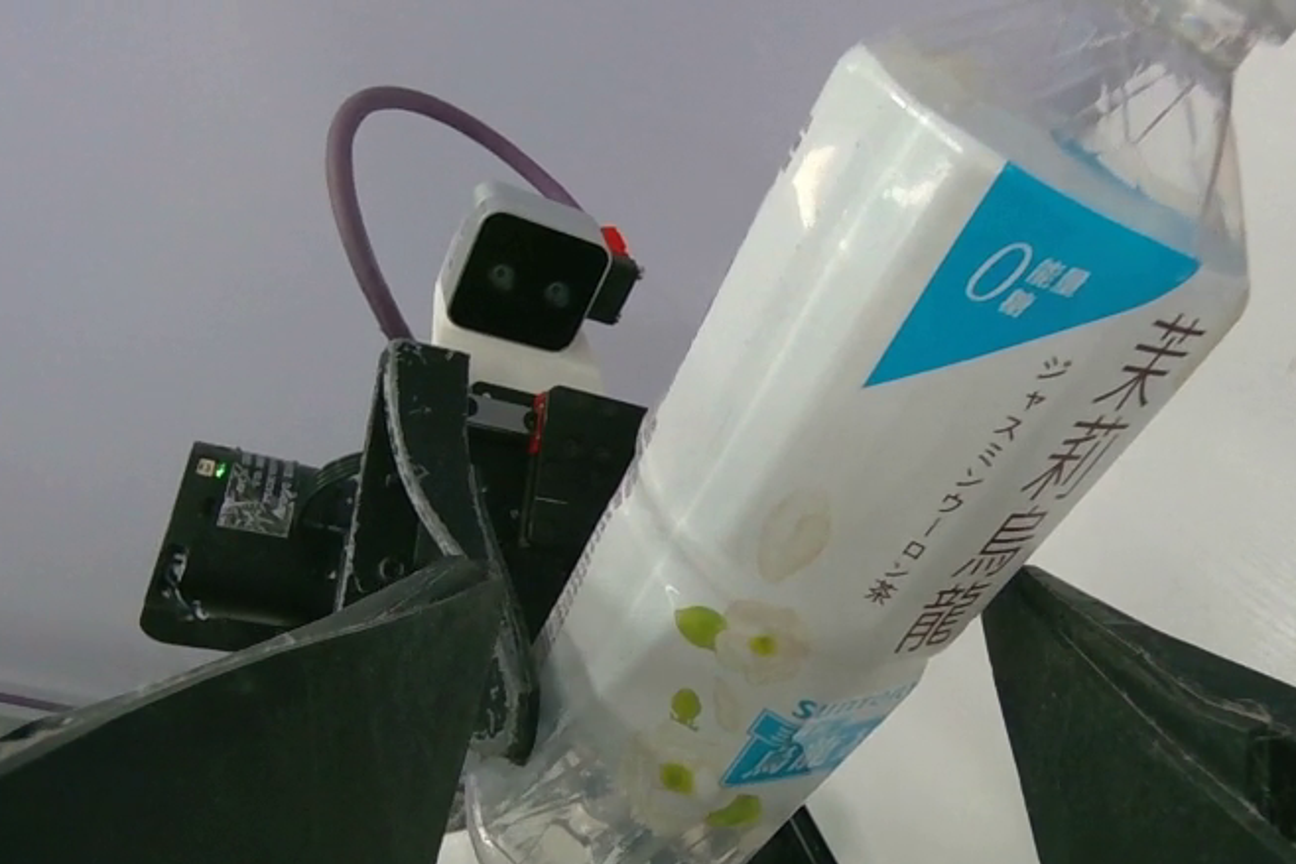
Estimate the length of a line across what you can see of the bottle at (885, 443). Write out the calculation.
Physical span ≈ 5.5 cm
Edges: (693, 340), (1049, 531)
Apparent span = √((1049 − 693)² + (531 − 340)²) = 404 px
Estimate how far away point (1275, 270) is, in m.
0.533
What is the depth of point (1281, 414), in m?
0.496
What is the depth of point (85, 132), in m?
0.464
